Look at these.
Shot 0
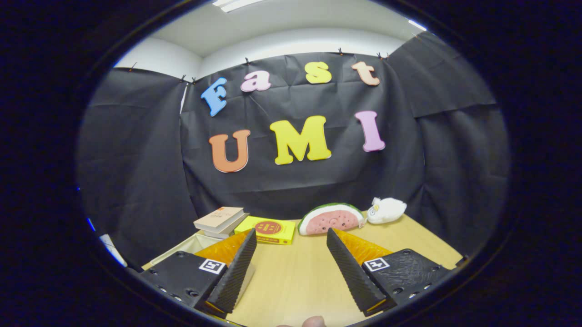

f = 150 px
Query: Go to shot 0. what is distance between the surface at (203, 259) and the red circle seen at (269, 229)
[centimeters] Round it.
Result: 60 centimetres.
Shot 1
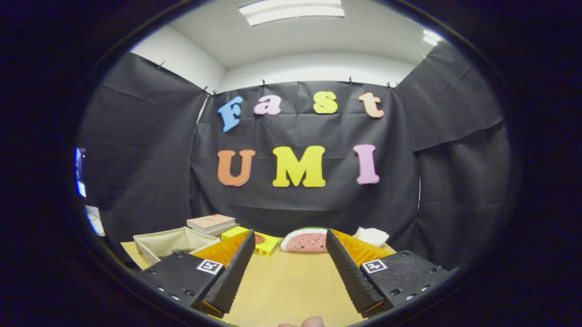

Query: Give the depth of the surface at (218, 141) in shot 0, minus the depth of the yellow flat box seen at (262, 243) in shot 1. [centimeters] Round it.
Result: 36 centimetres.
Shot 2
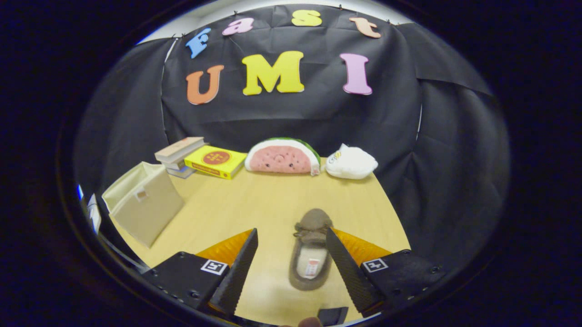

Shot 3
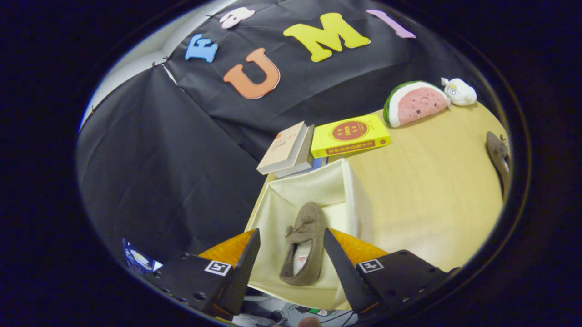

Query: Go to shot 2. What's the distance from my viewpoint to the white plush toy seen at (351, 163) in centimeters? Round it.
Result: 51 centimetres.
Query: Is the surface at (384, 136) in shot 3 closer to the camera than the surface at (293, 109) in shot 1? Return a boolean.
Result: True
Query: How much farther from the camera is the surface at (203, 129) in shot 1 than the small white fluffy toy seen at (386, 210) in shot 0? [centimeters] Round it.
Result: 56 centimetres.
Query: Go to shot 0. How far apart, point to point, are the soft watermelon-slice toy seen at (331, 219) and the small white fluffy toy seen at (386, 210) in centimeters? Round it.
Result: 27 centimetres.
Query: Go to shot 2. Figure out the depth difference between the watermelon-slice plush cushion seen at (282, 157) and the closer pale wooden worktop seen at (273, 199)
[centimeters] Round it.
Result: 12 centimetres.
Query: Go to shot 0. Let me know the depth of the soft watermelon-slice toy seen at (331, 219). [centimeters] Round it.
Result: 60 centimetres.
